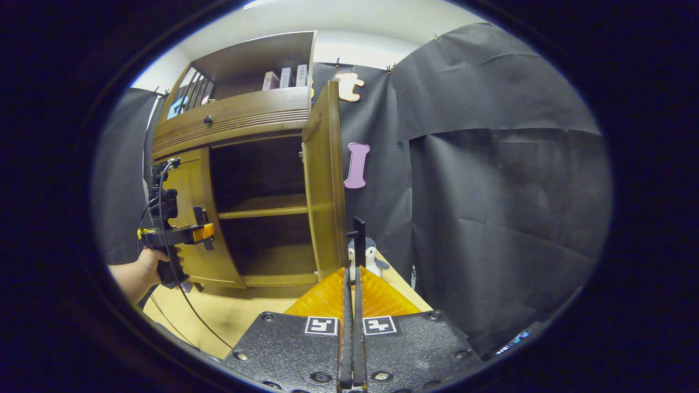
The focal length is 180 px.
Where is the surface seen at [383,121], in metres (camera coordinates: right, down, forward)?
(0.220, -0.602, 1.052)

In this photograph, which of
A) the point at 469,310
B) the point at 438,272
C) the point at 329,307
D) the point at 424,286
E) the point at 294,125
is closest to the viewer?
the point at 329,307

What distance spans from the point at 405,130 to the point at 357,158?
14.00 inches

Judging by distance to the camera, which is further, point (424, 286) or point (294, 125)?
point (424, 286)

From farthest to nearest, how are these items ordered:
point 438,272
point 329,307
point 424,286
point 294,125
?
point 424,286, point 438,272, point 294,125, point 329,307

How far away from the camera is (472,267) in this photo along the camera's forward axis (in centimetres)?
55.4

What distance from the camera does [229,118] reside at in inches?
13.16

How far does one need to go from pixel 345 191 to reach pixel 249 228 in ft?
2.096

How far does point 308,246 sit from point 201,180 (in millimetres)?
537

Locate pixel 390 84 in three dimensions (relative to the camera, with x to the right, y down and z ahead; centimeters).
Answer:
(29.6, -98.1, 100.8)

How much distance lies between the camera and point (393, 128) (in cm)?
105.3

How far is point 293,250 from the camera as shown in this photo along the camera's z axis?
0.708 metres

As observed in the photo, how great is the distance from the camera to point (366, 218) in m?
1.171

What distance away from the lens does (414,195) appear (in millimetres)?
1053

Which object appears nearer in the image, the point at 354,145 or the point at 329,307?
the point at 329,307

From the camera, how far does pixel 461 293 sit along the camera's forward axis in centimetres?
58.6

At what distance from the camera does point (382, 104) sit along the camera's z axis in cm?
102.8

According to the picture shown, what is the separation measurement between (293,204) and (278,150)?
30.5cm

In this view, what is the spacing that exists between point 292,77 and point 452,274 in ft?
4.201

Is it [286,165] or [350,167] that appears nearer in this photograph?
[286,165]

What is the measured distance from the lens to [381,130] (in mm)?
1065

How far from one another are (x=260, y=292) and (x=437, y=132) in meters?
1.075

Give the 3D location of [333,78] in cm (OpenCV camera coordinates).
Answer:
(-11.4, -95.7, 93.4)
